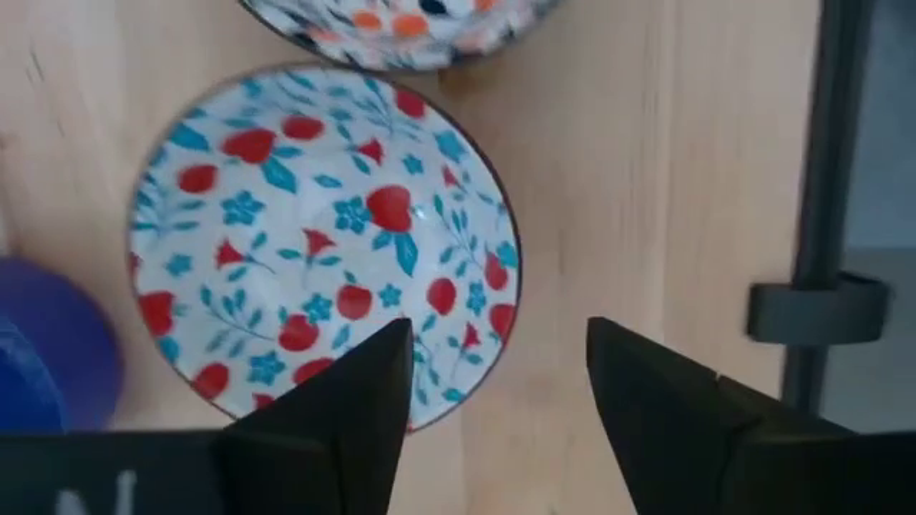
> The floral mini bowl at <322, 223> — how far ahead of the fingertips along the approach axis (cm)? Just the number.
8.7
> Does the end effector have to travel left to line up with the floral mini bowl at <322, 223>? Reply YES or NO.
YES
